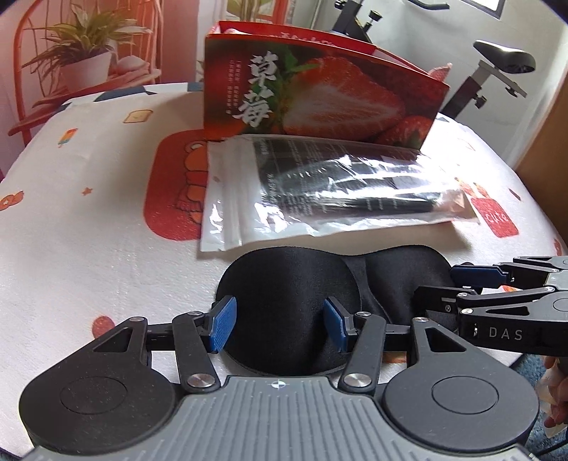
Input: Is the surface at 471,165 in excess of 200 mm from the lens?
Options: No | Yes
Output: Yes
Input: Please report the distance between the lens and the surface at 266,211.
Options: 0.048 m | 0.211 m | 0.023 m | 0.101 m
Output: 0.211 m
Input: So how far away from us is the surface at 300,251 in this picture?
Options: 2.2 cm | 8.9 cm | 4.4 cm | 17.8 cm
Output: 17.8 cm
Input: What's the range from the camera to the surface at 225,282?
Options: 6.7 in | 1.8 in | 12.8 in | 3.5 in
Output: 6.7 in
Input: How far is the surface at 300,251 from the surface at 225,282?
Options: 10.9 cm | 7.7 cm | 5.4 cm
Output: 5.4 cm
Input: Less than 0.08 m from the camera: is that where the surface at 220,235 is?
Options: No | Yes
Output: No
